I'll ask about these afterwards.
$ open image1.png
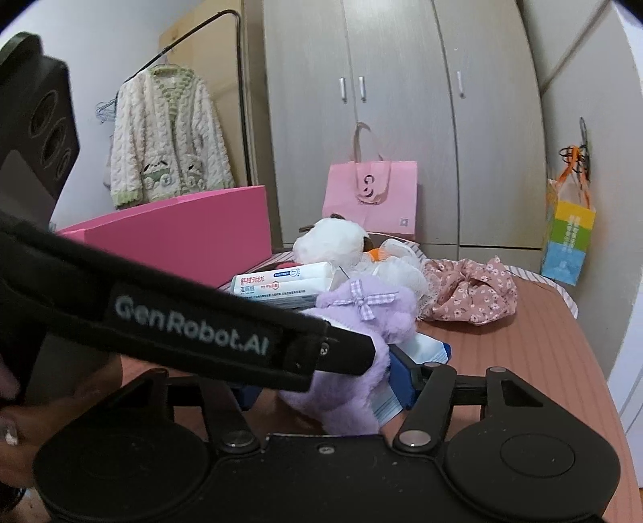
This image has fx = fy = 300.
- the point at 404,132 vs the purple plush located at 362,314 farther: The point at 404,132.
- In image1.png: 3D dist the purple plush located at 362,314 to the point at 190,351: 9.9 cm.
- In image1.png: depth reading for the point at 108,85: 107.1 cm.
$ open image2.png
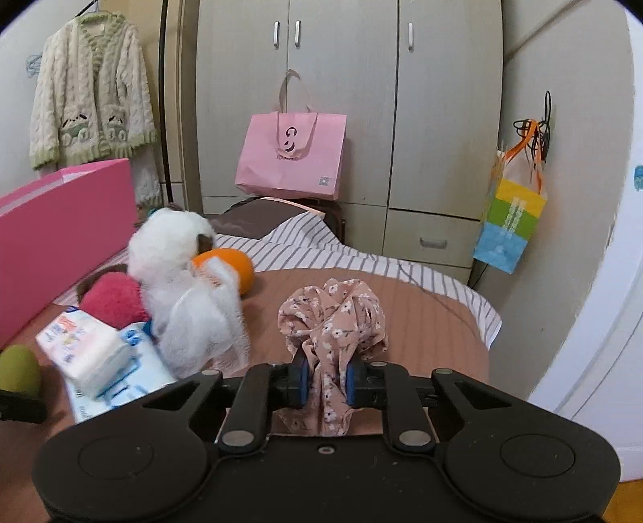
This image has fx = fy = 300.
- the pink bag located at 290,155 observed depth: 80.7 cm.
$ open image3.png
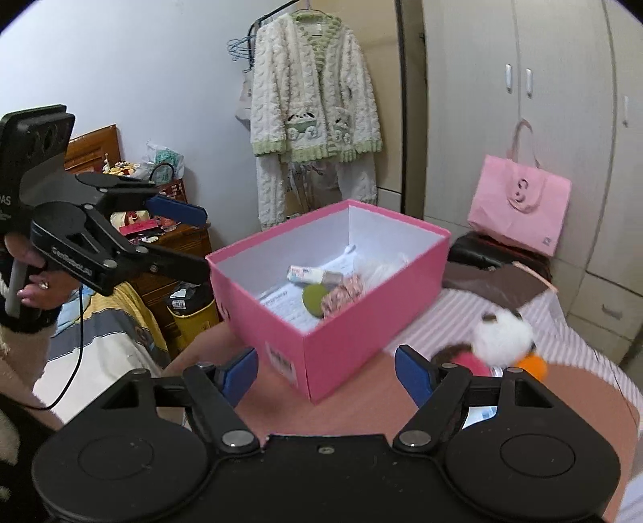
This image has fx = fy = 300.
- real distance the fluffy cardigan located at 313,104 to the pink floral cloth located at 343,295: 90.3 cm.
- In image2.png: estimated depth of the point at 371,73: 74.1 cm.
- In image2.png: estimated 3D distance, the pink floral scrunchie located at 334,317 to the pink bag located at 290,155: 78.4 cm.
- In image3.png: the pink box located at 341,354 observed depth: 30.2 cm.
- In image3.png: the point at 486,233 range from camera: 87.5 cm.
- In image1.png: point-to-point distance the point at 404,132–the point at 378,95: 16.6 cm.
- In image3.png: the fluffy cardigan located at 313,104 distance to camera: 97.6 cm.
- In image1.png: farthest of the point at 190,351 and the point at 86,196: The point at 86,196.
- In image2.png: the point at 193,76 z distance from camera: 97.0 cm.
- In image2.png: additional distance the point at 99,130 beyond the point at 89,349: 63.4 cm.
